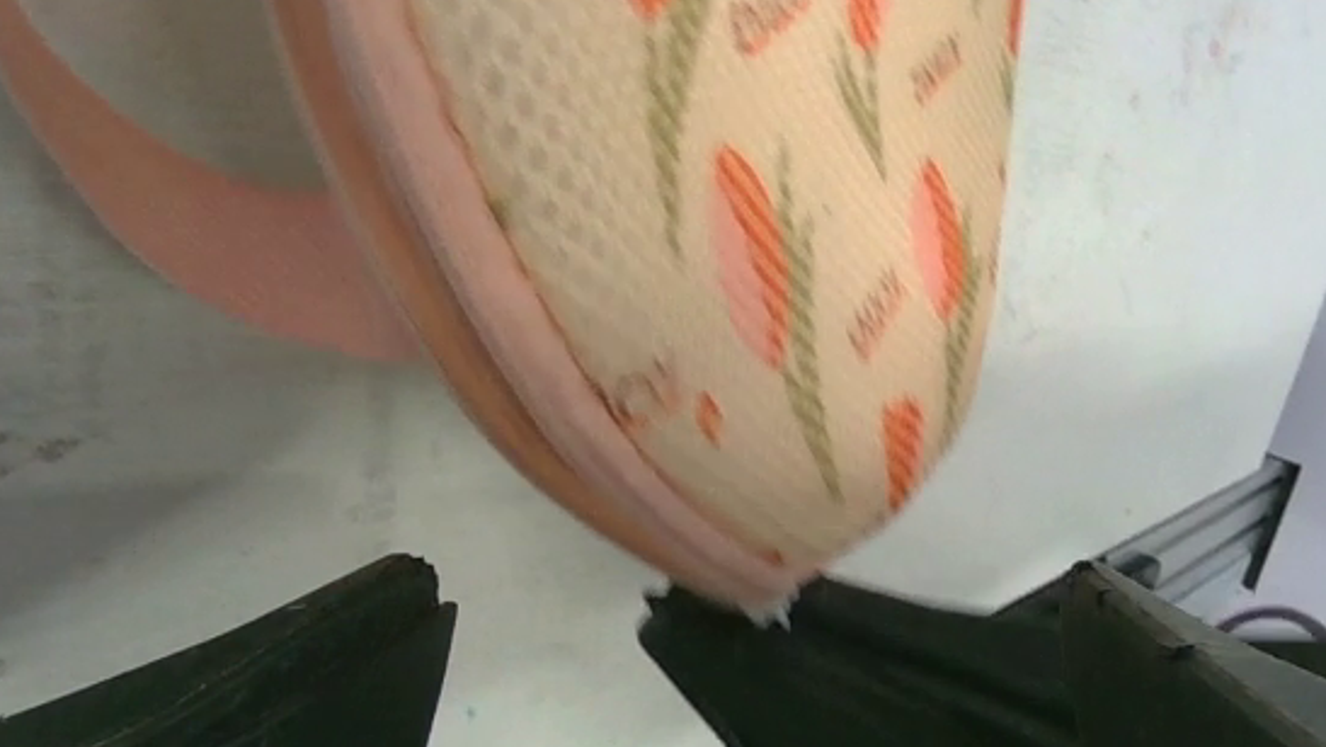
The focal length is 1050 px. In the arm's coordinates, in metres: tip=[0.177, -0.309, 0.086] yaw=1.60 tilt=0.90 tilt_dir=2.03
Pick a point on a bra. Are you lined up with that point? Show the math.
Bra: at (655, 71)
Where the gripper would land if it went straight down: (740, 577)
Offset right in the image ≈ -0.001 m
Offset up in the image ≈ 0.068 m
Image right, in the arm's axes = (cos(yaw), sin(yaw)) = (cos(1.60), sin(1.60)) = (-0.029, 1.000)
Image up, in the arm's axes = (-sin(yaw), cos(yaw)) = (-1.000, -0.029)
Move = offset right * image right + offset up * image up = -0.001 * (-0.029, 1.000) + 0.068 * (-1.000, -0.029) = (-0.068, -0.003) m
Target = tip + move = (0.177, -0.309) + (-0.068, -0.003) = (0.109, -0.312) m
Distance to move = sqrt((-0.068)^2 + (-0.003)^2) = 0.068 m
Lined up (within 0.02 m)? 0.068 >= 0.02, so no
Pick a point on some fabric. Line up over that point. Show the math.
Fabric: at (721, 35)
Where the gripper would land if it went straight down: (740, 577)
Offset right in the image ≈ 0.011 m
Offset up in the image ≈ 0.070 m
Image right, in the arm's axes = (cos(yaw), sin(yaw)) = (cos(1.60), sin(1.60)) = (-0.029, 1.000)
Image up, in the arm's axes = (-sin(yaw), cos(yaw)) = (-1.000, -0.029)
Move = offset right * image right + offset up * image up = 0.011 * (-0.029, 1.000) + 0.070 * (-1.000, -0.029) = (-0.070, 0.009) m
Target = tip + move = (0.177, -0.309) + (-0.070, 0.009) = (0.107, -0.300) m
Distance to move = sqrt((-0.070)^2 + 0.009^2) = 0.071 m
Already lined up (within 0.02 m)? 0.071 >= 0.02, so no
